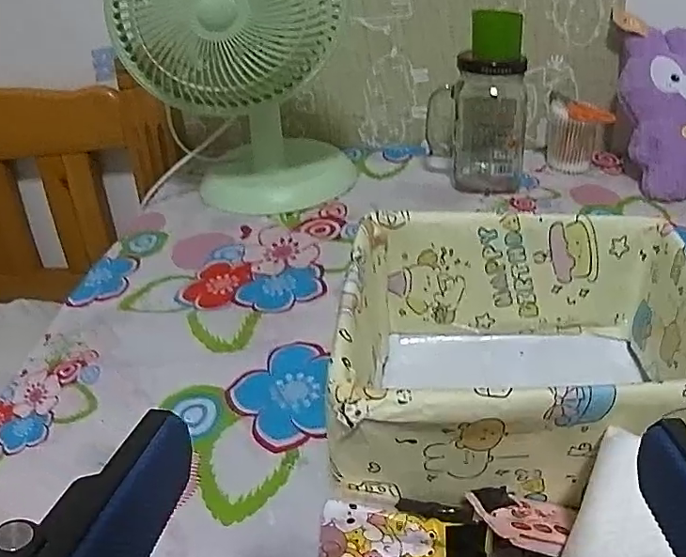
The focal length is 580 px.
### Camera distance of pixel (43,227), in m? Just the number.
0.816

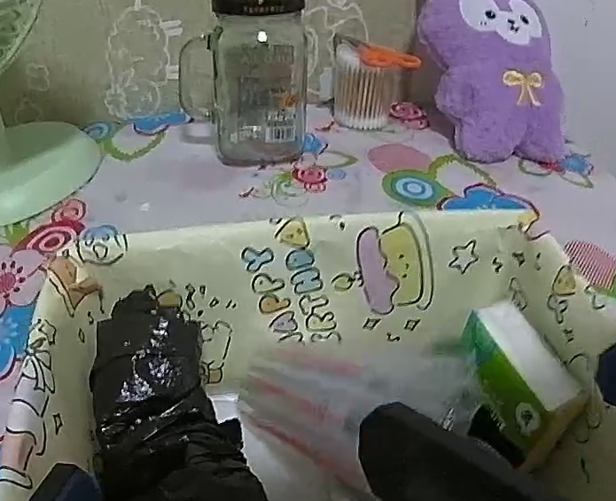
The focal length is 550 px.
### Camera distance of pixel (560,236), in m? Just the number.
0.383

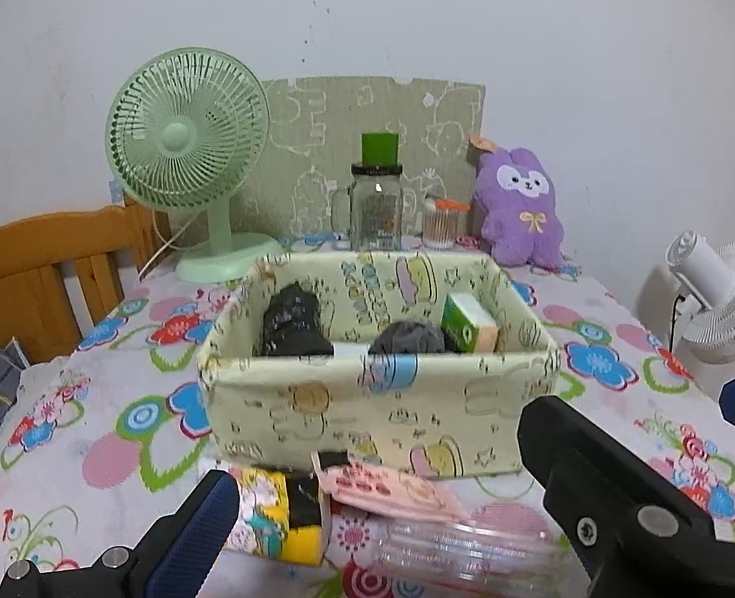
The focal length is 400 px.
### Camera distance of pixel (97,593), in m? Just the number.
0.046

